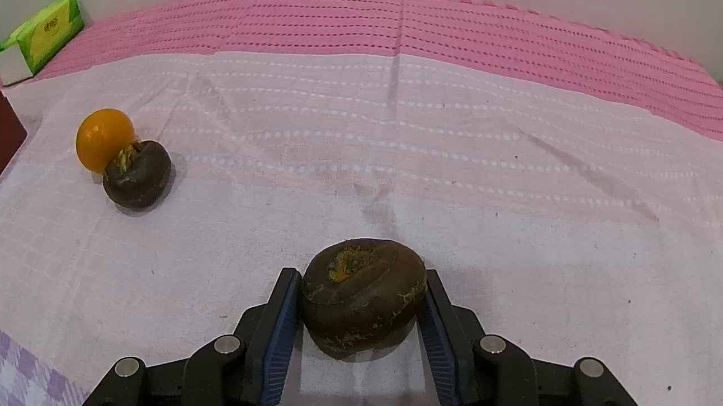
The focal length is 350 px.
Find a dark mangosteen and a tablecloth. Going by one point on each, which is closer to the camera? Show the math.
Dark mangosteen: pixel (363, 300), depth ≈ 9.4 cm
Tablecloth: pixel (472, 159), depth ≈ 16.7 cm
Compare the depths: 9.4 < 16.7
Closer to the camera: dark mangosteen
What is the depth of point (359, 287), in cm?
9.7
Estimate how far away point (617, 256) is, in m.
0.129
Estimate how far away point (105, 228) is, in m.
0.140
